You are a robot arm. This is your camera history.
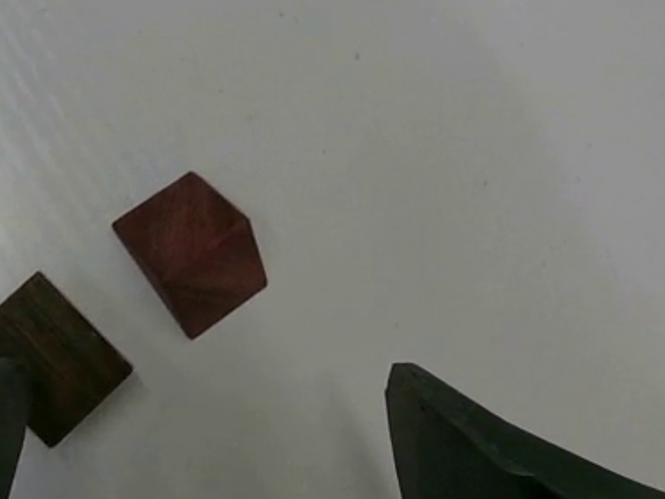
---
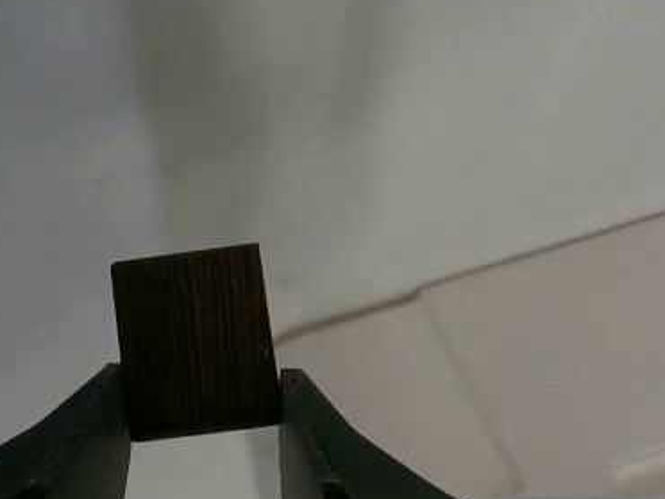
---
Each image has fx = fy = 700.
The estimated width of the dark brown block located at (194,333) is 29 mm.
